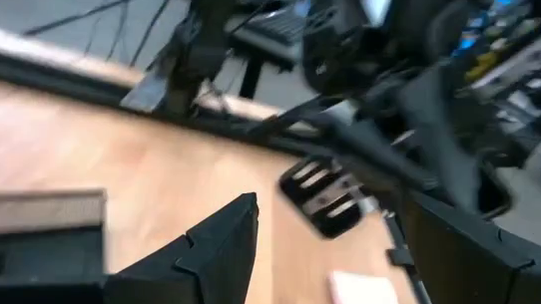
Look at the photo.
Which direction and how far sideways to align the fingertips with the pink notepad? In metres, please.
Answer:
0.06 m to the right
